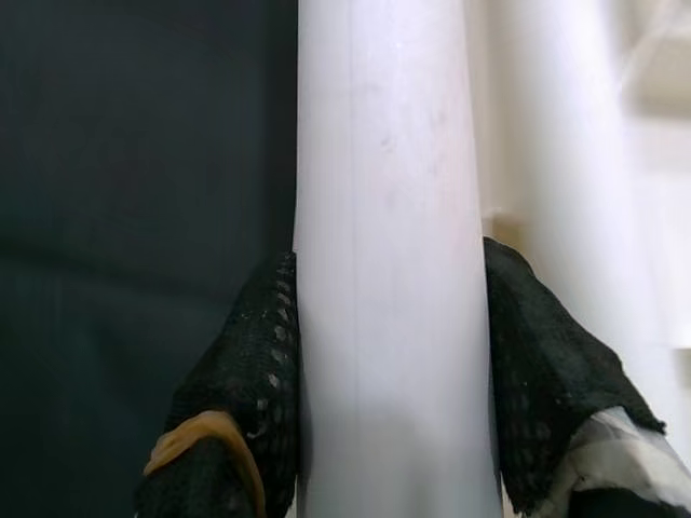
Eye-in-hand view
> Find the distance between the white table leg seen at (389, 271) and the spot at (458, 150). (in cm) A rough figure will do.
3
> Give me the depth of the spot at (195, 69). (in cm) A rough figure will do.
16
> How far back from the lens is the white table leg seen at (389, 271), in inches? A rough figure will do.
3
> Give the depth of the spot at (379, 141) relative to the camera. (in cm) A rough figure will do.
8
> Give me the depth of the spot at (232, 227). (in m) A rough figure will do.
0.15
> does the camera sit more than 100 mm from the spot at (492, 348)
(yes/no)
no
